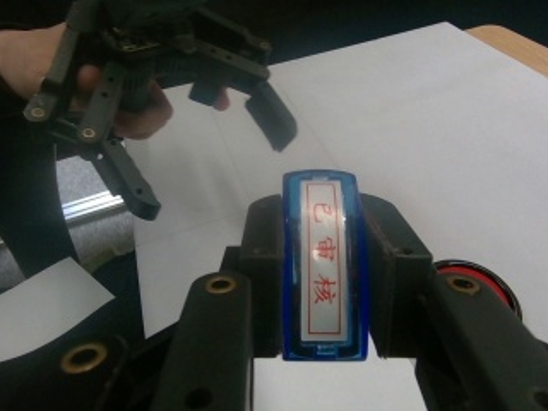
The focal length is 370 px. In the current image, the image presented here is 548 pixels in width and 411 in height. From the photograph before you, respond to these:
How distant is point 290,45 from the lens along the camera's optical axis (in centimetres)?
118.1

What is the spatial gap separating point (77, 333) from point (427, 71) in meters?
0.476

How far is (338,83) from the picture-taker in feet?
1.530

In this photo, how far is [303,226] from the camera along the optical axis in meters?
0.090

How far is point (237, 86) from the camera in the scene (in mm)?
240

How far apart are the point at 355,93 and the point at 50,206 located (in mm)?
378

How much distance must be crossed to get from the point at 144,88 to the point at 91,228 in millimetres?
1215

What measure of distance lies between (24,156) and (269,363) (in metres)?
0.313

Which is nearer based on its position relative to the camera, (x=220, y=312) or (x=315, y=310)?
(x=220, y=312)

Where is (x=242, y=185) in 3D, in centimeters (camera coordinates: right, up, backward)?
(-3.0, 1.9, -36.0)

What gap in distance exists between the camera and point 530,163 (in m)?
0.341

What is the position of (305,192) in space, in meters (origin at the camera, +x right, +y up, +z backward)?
(0.008, 0.003, -0.095)

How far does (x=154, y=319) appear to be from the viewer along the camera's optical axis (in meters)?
0.275

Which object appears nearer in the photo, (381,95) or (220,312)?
(220,312)

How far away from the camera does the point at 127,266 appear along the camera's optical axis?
0.418 m

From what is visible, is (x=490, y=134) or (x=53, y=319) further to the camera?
(x=490, y=134)

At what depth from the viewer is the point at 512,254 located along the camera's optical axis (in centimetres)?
27.8

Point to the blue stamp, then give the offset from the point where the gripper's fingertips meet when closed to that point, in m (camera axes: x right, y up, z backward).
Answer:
[324,266], offset (-0.001, -0.008, 0.026)
